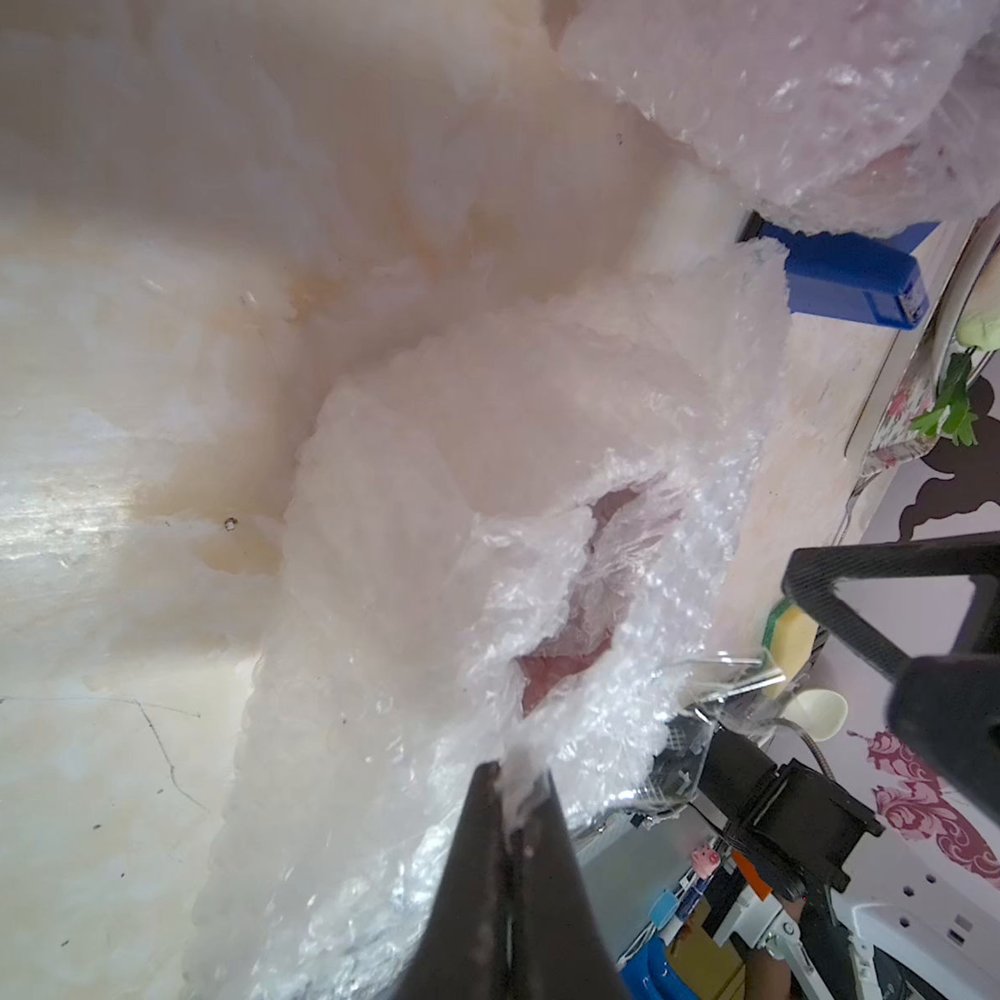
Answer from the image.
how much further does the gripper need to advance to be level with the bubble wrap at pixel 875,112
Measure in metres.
0.059 metres
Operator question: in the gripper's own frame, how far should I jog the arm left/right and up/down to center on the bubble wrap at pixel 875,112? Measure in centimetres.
7.0 centimetres right / 9.9 centimetres up
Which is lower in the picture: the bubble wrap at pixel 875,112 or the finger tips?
the finger tips
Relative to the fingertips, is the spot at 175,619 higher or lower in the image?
higher
